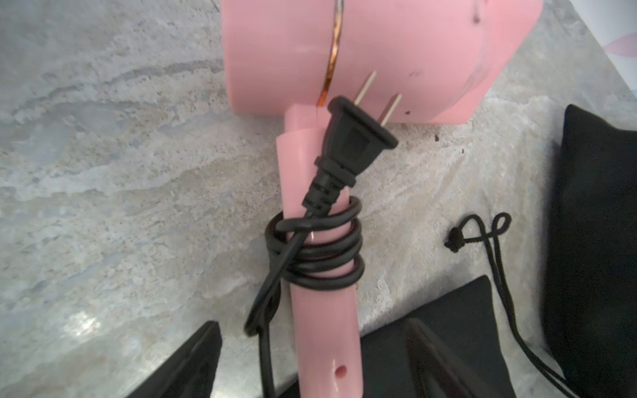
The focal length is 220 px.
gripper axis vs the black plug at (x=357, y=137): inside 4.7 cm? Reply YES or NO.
NO
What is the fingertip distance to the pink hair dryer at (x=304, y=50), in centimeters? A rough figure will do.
About 10 cm
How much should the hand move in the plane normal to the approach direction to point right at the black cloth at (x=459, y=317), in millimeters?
Right: 99 mm, down: 46 mm
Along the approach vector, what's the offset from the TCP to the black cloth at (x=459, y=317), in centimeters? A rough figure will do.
About 4 cm
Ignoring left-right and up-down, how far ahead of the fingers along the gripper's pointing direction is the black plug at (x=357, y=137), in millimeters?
About 20 mm
